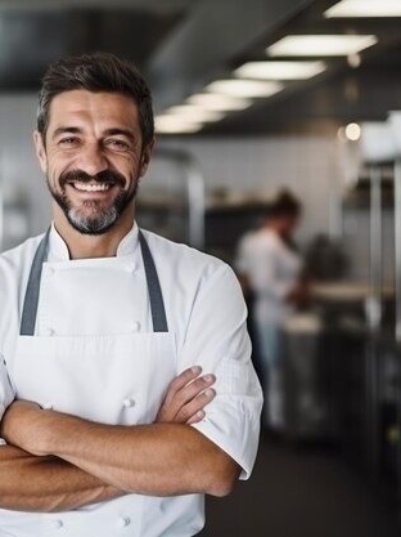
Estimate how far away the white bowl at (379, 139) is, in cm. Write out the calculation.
Endpoints: (377, 121), (377, 161)
Actual size ≈ 17.9 cm
Apparent size = 161 - 121 = 40 px
Focal length ≈ 1040 px
Depth = focal length · actual size / apparent size = 1040 · 17.9 / 40 = 465.4 cm
